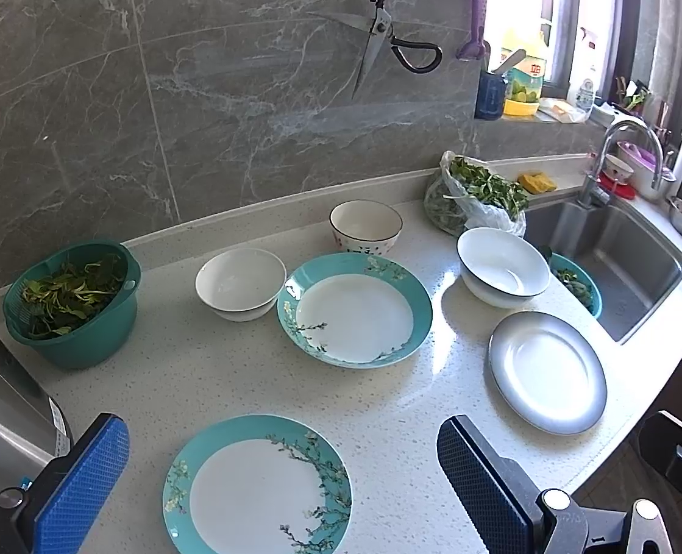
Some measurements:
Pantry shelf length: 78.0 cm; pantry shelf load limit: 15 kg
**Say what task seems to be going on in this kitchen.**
Sorting dishes or preparing greens

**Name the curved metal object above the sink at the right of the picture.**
It is a faucet.

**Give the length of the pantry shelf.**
78.0 cm

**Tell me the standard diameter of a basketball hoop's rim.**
18 inches (about 45.7 cm)

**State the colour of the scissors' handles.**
The scissors' handles are black.

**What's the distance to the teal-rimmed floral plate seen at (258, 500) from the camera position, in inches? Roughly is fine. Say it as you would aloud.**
seventeen inches

